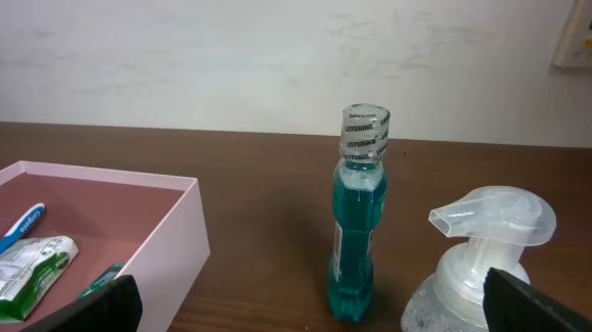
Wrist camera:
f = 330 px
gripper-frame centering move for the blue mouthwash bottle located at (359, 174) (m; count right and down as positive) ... (+0.039, +0.020)
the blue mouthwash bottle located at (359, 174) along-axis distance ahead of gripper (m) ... 0.125
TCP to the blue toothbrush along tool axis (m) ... 0.210
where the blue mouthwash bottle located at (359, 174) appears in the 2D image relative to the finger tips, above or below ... above
